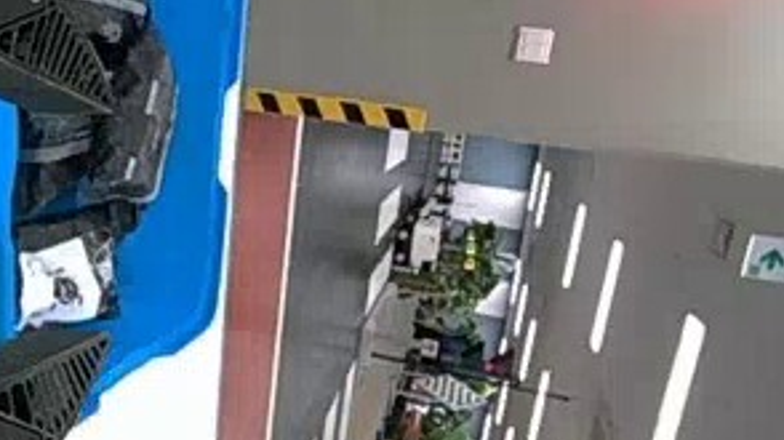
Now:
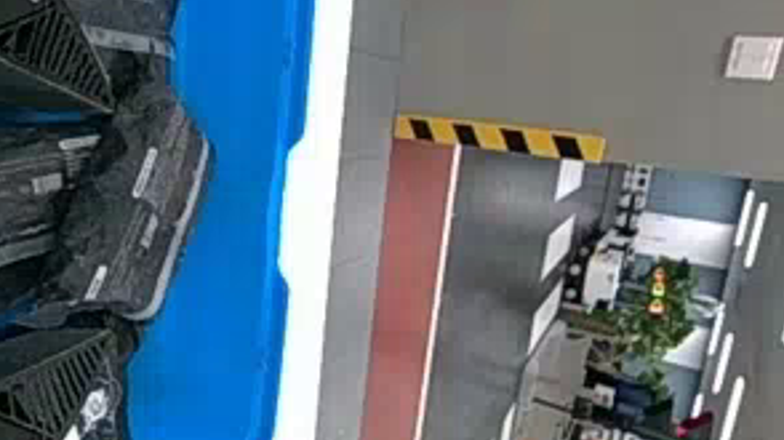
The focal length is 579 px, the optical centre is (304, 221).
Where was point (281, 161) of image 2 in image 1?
[222, 97]
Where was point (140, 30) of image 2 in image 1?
out of view
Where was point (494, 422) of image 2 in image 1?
[339, 379]
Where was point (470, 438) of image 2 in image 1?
[318, 394]
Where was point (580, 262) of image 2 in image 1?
[407, 228]
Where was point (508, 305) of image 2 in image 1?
[346, 270]
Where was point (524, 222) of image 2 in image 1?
[358, 193]
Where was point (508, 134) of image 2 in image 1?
[346, 107]
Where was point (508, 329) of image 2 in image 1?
[347, 292]
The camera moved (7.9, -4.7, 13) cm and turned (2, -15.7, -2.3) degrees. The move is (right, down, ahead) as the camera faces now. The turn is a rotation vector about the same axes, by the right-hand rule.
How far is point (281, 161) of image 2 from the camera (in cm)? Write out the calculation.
Same point in image 1: (222, 97)
Lens distortion: small
Without the rotation = (222, 97) rotated by (-2, 15.7, 2.3) degrees = (386, 118)
Disparity in x = 386 − 281 = 105 px
Pixels from centre = 386 − 304 = 82 px
Depth = (focal length × move right − pixels from centre × move ahead) ÷ disparity = (579 × 7.9 − 82 × 13) ÷ 105 = (4574.1 − 1066) ÷ 105 = 3508.1 ÷ 105 = 33.4 cm
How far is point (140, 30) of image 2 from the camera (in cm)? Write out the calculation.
Same point in image 1: out of view, so can't triangulate
Depth by eye ≈ 27.0 cm
